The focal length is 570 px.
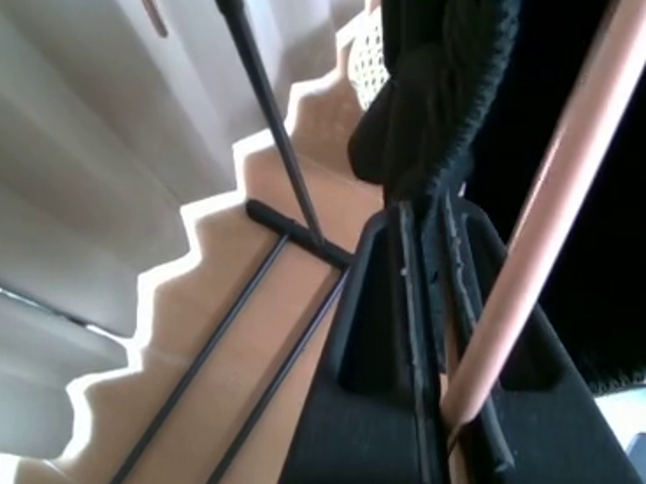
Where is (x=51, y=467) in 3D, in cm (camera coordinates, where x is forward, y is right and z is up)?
(123.7, -55.3, -46.5)

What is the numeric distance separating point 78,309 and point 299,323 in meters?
0.435

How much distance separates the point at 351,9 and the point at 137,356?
94.8cm

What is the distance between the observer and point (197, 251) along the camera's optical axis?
4.523 feet

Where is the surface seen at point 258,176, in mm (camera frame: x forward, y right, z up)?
(1433, -153, 160)

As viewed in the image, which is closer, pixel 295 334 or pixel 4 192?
pixel 4 192

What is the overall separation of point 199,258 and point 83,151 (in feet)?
1.482

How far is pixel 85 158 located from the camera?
0.984 meters

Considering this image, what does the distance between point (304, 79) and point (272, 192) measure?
0.282 meters

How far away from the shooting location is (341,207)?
1.361m

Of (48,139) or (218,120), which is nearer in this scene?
(48,139)

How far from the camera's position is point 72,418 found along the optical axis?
126.6cm

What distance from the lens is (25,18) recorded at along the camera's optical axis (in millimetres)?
769

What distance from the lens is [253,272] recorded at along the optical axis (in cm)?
133.0

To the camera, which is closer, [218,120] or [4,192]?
[4,192]

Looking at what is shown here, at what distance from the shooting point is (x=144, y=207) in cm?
117.2

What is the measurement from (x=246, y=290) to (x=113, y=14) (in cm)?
64.6

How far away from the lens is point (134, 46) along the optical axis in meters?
0.922

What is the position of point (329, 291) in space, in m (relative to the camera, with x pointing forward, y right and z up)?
(1.281, 0.016, -0.111)

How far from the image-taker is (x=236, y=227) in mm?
1389

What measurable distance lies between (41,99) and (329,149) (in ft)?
2.313
